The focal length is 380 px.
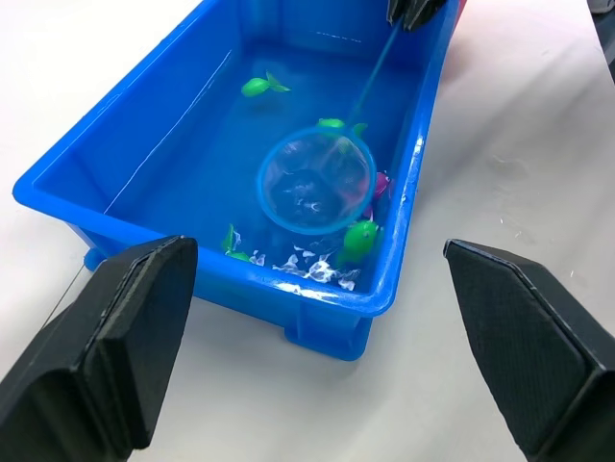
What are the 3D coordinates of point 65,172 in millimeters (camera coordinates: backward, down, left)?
(-200, -30, 129)

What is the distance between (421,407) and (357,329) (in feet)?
0.17

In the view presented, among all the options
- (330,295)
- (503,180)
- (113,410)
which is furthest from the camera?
(503,180)

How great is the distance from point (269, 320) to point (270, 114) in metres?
0.17

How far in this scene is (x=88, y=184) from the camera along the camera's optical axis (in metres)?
0.22

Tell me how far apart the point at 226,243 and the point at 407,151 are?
0.12 m

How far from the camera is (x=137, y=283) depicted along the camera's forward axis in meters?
0.07

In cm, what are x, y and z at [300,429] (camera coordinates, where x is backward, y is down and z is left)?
(-19.1, 10.3, 0.3)

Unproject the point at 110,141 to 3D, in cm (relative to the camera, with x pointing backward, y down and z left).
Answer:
(-22.3, -5.2, 11.7)

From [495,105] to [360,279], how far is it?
24.5 cm

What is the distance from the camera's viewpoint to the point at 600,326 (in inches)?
2.40

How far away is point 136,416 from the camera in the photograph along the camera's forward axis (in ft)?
0.21

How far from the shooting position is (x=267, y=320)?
215mm

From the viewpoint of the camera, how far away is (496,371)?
3.03 inches

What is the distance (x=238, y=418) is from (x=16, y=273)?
0.16 meters

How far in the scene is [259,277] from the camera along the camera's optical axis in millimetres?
157

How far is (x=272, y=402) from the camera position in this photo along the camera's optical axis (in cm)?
19.8

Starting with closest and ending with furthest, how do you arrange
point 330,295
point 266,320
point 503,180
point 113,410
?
point 113,410, point 330,295, point 266,320, point 503,180

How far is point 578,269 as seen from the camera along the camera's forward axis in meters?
0.25

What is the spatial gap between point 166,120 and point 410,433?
0.26 metres

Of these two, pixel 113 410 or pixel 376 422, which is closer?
pixel 113 410

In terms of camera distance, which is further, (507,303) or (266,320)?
(266,320)
